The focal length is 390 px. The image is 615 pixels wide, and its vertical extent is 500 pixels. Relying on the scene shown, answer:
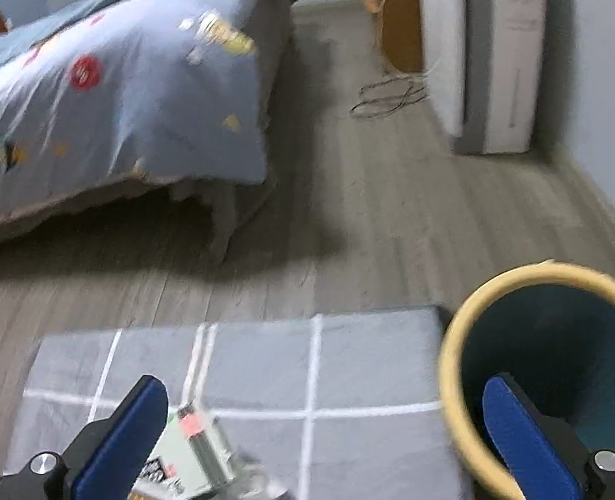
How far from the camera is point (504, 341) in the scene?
1.341ft

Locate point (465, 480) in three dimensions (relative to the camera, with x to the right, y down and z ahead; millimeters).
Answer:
(128, 186, 261)

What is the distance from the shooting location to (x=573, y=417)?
0.412 metres

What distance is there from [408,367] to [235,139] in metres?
0.514

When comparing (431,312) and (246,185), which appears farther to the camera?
(246,185)

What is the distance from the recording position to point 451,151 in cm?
100.2

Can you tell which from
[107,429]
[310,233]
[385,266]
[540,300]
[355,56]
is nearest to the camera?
[107,429]

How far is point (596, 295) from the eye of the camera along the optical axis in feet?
1.099

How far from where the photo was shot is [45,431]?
0.353m

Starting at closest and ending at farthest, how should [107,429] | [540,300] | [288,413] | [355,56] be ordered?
[107,429], [288,413], [540,300], [355,56]

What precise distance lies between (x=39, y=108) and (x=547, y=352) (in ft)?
3.375

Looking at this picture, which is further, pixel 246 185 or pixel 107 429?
pixel 246 185

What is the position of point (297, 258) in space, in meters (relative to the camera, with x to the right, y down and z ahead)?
(-0.020, 0.017, 0.806)

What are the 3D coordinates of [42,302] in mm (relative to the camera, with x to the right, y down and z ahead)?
(-695, 126, 852)

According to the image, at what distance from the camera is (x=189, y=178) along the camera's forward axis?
765mm

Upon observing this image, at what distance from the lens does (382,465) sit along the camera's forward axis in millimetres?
288

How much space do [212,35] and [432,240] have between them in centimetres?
58.5

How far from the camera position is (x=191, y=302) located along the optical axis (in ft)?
2.520

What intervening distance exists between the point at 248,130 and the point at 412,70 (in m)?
1.046

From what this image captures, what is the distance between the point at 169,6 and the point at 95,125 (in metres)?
0.279

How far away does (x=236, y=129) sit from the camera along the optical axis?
26.79 inches

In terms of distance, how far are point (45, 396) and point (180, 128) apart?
0.490m

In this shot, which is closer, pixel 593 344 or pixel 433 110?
pixel 593 344
